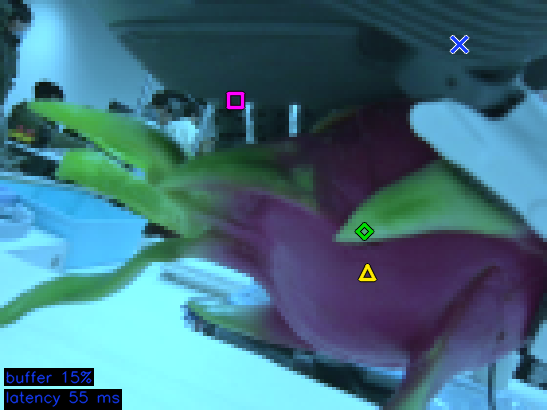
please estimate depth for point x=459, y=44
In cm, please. Approximately 6.4 cm
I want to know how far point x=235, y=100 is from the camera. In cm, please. Approximately 9.9 cm
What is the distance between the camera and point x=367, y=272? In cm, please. Approximately 9.4 cm
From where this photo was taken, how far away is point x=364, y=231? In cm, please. Approximately 8.8 cm
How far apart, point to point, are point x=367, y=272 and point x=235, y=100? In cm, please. Approximately 5.3 cm
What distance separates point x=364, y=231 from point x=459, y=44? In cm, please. Approximately 4.1 cm
